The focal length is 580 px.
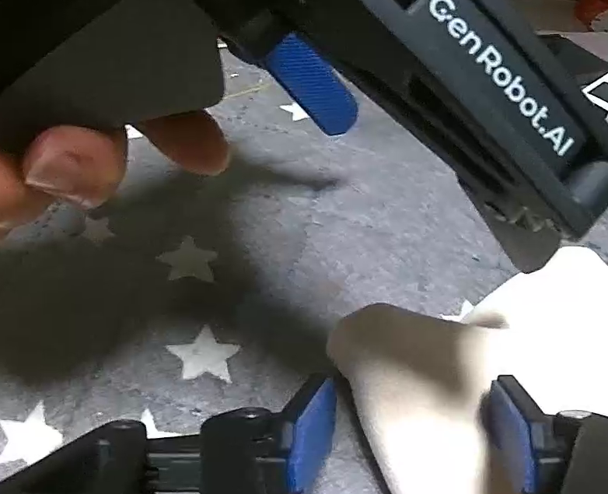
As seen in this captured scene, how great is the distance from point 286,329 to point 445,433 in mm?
69

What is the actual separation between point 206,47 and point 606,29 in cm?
347.9

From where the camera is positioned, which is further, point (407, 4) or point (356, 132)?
point (356, 132)

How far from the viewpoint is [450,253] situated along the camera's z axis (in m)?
0.244

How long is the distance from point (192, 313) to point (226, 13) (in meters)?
0.112

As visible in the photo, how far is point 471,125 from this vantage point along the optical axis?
89 millimetres

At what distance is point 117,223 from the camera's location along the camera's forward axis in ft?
0.741

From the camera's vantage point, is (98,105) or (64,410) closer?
(98,105)

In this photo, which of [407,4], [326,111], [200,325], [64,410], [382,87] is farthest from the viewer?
[326,111]

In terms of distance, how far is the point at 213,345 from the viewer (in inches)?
7.50

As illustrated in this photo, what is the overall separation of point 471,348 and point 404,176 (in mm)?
132

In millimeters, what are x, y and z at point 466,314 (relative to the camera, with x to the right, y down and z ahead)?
(63, 27, 218)

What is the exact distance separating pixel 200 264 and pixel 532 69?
15.5cm

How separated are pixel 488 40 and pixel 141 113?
0.082 metres

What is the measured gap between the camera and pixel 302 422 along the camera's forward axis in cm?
10.3

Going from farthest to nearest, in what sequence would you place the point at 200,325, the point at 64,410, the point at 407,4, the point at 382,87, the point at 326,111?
the point at 326,111 > the point at 200,325 > the point at 64,410 > the point at 382,87 > the point at 407,4

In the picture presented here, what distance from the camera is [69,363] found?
17.5 centimetres

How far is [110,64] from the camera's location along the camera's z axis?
0.117 metres

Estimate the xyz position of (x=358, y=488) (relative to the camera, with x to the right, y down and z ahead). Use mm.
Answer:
(14, 70, 158)

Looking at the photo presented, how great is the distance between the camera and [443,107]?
0.334 ft

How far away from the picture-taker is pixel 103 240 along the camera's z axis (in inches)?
8.59

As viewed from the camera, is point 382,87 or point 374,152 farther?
point 374,152

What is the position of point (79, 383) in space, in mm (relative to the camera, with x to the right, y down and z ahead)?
(-72, 42, 170)
